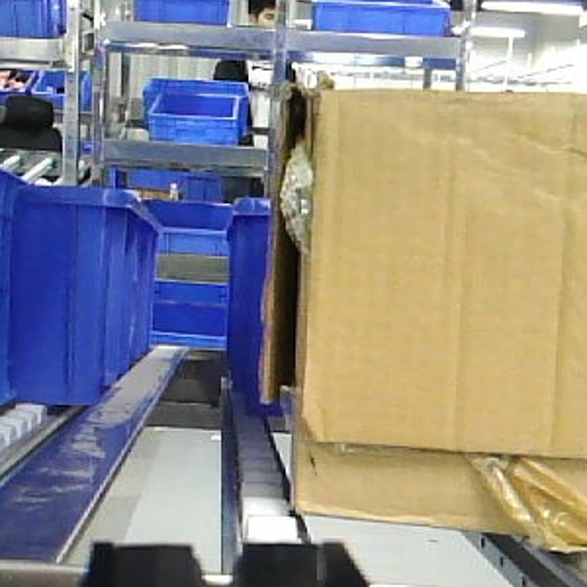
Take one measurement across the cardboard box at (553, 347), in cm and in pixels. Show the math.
Real size: about 18.9 cm
Endpoints: (553, 545), (555, 95)
Apparent size = sqrt((555 - 553)^2 + (545 - 95)^2) = 450 px
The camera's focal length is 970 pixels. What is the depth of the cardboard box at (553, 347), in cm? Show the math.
Distance = focal length * real size / apparent size = 970 * 18.9 / 450 = 40.7 cm
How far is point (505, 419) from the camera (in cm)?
41.4
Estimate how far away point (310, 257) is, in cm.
42.2
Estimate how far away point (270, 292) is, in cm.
44.9
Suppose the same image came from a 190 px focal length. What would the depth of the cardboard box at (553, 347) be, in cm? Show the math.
Distance = focal length * real size / apparent size = 190 * 18.9 / 450 = 8.0 cm
